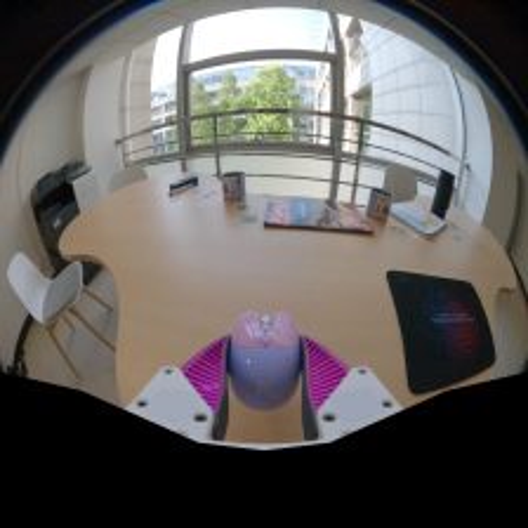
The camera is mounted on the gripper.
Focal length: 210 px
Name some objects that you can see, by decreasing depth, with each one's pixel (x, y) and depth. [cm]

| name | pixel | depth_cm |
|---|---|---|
| white chair | [130, 175] | 124.3 |
| white chair | [399, 180] | 116.2 |
| black stapler | [187, 182] | 77.0 |
| mug | [234, 185] | 57.5 |
| magazine | [408, 213] | 57.4 |
| magazine | [281, 210] | 54.8 |
| mug | [380, 201] | 48.8 |

